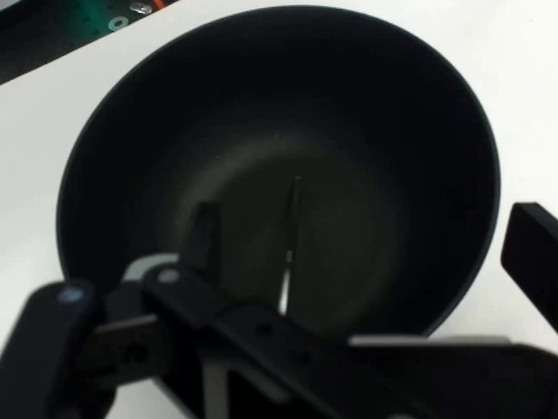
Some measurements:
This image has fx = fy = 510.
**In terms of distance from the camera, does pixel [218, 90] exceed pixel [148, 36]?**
Nope

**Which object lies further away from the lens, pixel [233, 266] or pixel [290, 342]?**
pixel [233, 266]

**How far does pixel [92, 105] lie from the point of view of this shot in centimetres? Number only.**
34.0

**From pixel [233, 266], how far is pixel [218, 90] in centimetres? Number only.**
9.7

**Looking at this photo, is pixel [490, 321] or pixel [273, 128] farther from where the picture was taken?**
pixel [273, 128]

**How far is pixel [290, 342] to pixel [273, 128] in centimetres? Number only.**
22.1

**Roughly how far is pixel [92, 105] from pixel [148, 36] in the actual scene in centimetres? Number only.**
6.5

